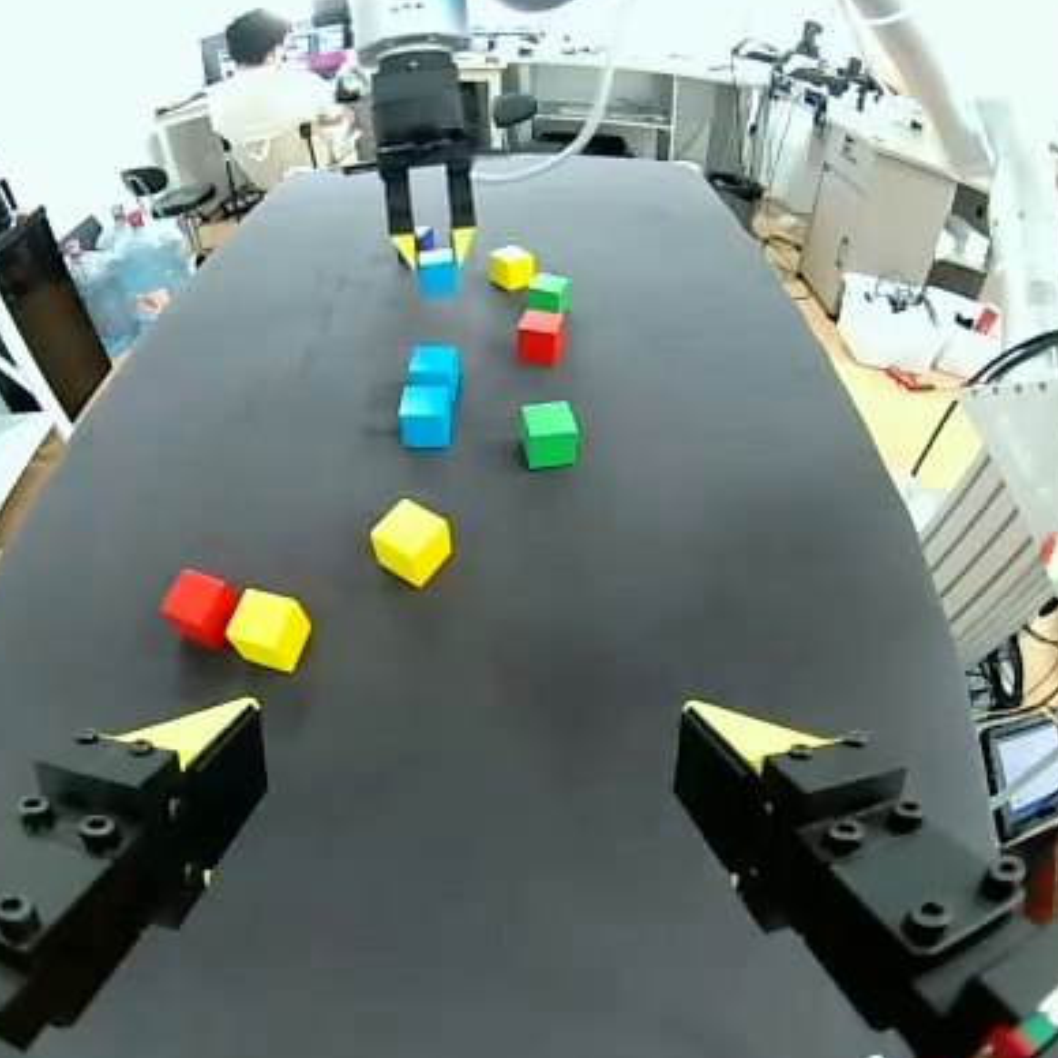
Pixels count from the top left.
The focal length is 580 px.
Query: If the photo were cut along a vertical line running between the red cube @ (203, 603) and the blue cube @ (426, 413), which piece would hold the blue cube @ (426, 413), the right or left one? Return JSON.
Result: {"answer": "right"}
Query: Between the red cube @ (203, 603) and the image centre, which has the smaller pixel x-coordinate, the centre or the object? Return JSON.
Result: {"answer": "the object"}
